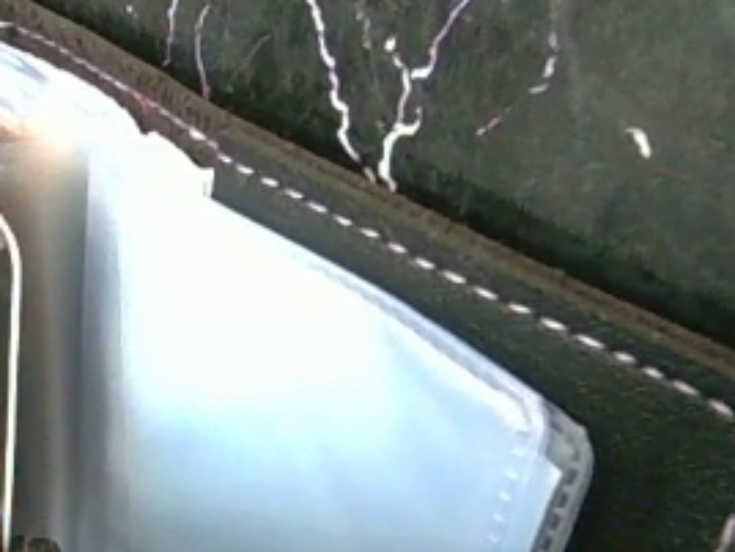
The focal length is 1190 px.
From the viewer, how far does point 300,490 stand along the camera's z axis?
11.8 cm

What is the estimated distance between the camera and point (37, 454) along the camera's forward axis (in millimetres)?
146

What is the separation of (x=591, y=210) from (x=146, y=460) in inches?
2.46

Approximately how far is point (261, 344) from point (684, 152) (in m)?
0.043

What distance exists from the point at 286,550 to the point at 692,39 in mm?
61

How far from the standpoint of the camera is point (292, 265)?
4.39 inches

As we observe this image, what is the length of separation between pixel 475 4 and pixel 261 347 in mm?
37

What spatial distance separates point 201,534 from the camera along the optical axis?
0.132 metres

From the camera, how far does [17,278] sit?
0.137 metres

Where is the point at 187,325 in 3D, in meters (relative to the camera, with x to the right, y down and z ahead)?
(-0.019, 0.005, 0.125)

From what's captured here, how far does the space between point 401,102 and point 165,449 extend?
0.049m

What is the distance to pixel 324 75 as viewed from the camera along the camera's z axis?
114 mm

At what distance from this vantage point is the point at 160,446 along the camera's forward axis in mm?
134

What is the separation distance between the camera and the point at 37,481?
0.148 meters

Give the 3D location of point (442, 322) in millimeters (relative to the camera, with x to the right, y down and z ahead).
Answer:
(6, 4, 101)

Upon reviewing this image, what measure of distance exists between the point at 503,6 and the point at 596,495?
1.49 inches

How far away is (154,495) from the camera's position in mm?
137

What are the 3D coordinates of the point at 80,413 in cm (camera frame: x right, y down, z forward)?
(-3.5, 1.7, 14.5)
